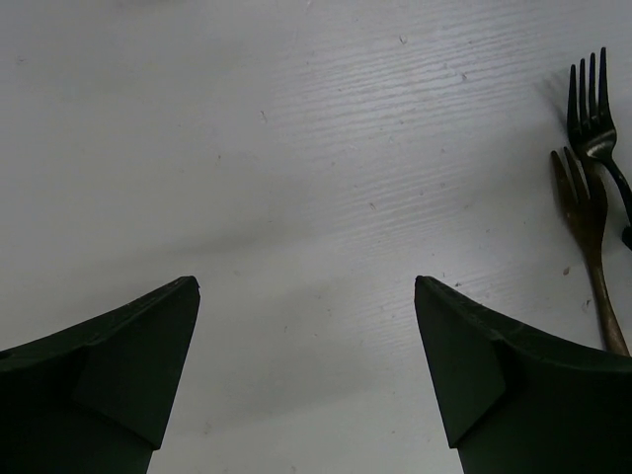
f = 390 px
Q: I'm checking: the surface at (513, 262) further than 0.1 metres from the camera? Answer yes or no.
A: Yes.
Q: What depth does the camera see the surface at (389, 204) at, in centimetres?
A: Roughly 23 centimetres from the viewpoint.
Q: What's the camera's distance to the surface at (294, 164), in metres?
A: Close to 0.22 metres.
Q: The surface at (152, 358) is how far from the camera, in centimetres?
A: Roughly 11 centimetres.
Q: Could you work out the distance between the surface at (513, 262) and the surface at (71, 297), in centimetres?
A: Looks like 27 centimetres.
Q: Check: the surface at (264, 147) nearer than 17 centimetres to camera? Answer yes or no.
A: No.
